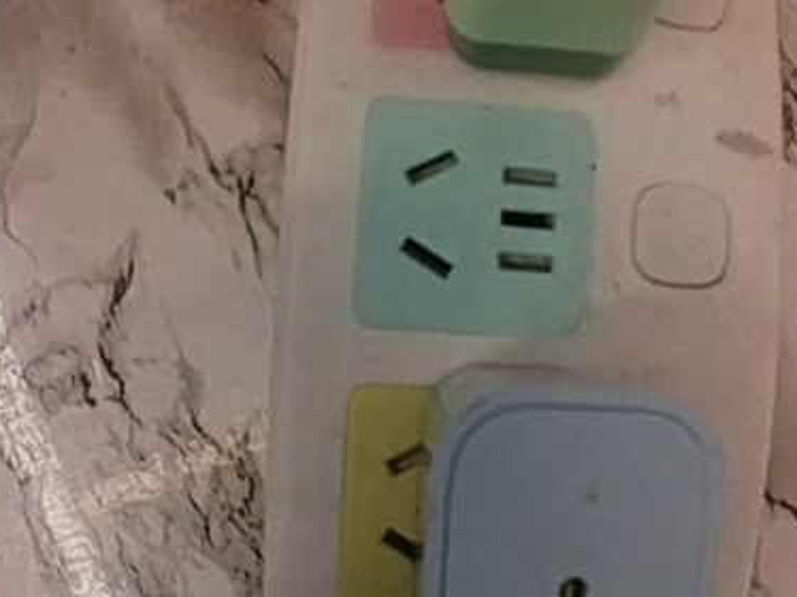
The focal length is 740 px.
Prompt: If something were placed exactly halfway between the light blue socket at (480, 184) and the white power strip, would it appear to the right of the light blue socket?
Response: yes

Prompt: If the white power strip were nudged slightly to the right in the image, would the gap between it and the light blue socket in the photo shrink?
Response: no

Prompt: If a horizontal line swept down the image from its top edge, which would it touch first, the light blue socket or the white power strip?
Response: the light blue socket

